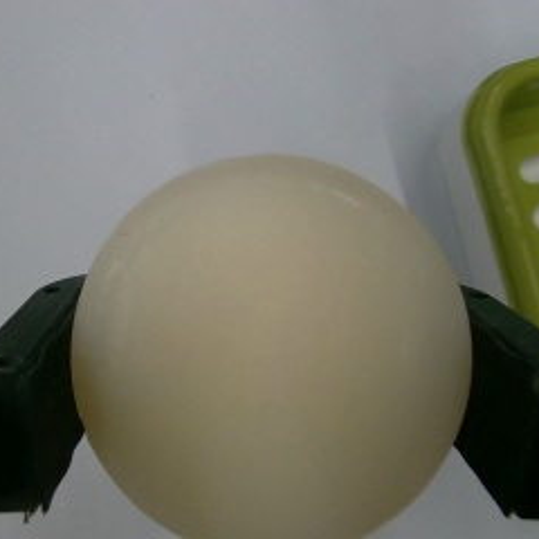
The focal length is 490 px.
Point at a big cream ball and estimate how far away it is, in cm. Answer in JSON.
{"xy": [270, 355], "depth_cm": 6.8}
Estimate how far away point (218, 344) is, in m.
0.069
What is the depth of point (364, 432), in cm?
6.9
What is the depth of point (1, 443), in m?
0.065
